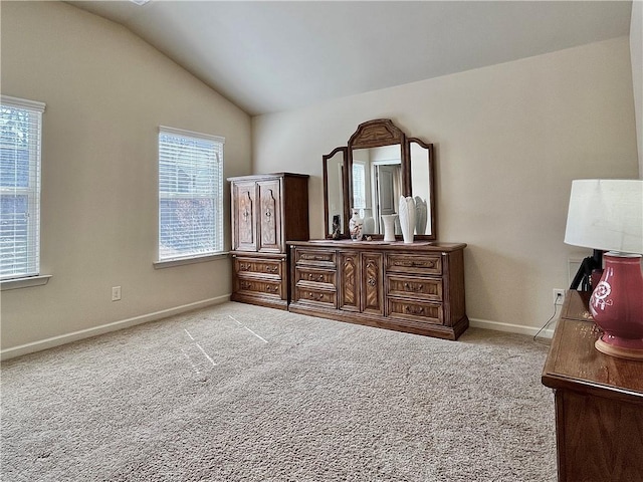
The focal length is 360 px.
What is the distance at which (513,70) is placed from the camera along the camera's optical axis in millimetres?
3176

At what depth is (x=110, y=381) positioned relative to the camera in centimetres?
241

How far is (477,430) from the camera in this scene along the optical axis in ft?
5.85

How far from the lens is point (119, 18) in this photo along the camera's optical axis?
11.4ft

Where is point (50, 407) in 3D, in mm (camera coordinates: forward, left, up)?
(2080, 1553, -953)

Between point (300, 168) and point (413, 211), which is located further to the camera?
point (300, 168)

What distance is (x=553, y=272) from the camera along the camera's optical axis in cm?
308

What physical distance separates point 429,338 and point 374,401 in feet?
4.05

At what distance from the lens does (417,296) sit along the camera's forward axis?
328cm

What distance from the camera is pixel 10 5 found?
2855 mm

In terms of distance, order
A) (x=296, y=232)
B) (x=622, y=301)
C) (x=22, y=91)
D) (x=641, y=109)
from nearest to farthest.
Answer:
(x=622, y=301) → (x=641, y=109) → (x=22, y=91) → (x=296, y=232)

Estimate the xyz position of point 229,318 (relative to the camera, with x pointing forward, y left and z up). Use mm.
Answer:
(3846, 975, -825)

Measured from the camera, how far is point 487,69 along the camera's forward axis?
3.29m

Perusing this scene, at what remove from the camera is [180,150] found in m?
4.14

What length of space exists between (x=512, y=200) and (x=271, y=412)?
8.75 ft

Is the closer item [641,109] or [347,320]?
[641,109]

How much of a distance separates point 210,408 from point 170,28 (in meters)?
3.50

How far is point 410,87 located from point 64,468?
3881mm

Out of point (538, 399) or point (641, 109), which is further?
point (641, 109)

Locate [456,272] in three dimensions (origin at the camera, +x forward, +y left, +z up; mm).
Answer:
(3273, -1219, -286)

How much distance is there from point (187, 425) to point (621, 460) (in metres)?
1.78

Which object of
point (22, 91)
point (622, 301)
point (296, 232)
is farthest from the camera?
point (296, 232)

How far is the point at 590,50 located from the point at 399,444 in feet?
10.6
